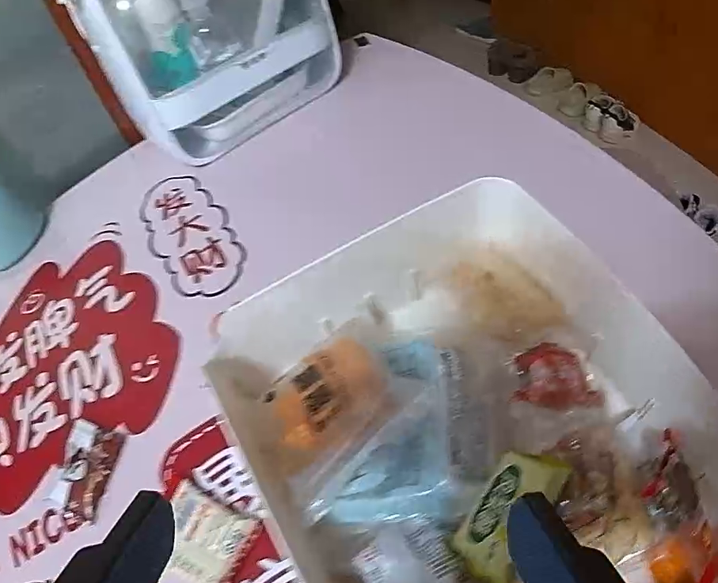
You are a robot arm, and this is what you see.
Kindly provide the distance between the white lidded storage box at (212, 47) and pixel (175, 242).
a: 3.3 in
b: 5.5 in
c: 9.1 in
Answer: c
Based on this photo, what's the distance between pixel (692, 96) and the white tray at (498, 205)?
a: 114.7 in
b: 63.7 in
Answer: b
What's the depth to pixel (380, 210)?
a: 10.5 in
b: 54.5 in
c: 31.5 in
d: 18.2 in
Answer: d
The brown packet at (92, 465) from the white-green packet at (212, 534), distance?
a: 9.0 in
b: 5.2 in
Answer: b
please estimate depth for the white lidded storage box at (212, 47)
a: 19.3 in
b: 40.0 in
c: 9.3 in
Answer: a
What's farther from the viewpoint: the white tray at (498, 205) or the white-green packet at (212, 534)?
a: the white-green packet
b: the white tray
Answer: b
